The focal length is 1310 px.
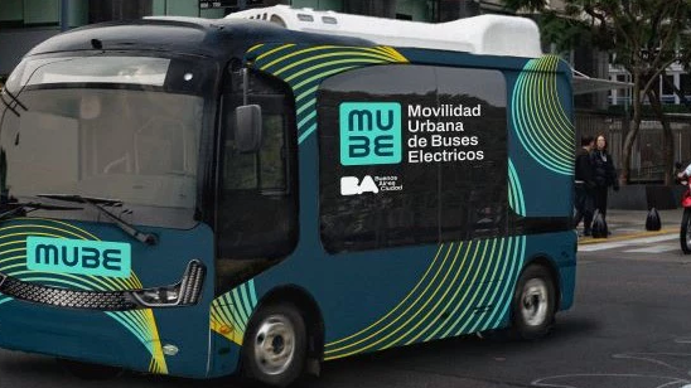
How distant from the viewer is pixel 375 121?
1002 centimetres

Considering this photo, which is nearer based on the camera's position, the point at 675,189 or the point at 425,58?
the point at 425,58

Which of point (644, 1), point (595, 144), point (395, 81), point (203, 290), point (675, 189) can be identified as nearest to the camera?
point (203, 290)

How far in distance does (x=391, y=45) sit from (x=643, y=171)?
33068 millimetres

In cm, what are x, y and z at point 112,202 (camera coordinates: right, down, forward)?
(-158, 5, 896)

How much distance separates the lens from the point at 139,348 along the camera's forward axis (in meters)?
8.80

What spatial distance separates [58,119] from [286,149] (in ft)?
5.40

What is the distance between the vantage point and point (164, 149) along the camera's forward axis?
8866mm

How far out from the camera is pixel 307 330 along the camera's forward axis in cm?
954

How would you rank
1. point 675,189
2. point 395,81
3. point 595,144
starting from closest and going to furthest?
point 395,81 < point 595,144 < point 675,189

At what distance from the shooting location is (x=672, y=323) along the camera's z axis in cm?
1289

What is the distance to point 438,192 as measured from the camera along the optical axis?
1066cm

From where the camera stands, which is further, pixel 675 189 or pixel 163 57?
pixel 675 189

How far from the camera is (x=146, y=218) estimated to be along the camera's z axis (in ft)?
28.8

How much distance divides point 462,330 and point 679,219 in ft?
77.6

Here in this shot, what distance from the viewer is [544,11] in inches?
1418

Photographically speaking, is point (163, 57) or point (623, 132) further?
point (623, 132)

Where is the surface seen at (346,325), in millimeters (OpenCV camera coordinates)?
(5, 974, 9739)

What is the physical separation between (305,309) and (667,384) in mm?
2718

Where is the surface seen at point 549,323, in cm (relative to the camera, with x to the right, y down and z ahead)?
(187, 119, 1207)

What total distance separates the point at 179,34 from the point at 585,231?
59.1 feet

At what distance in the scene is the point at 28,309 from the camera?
9.36 meters

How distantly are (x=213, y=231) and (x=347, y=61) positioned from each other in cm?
196
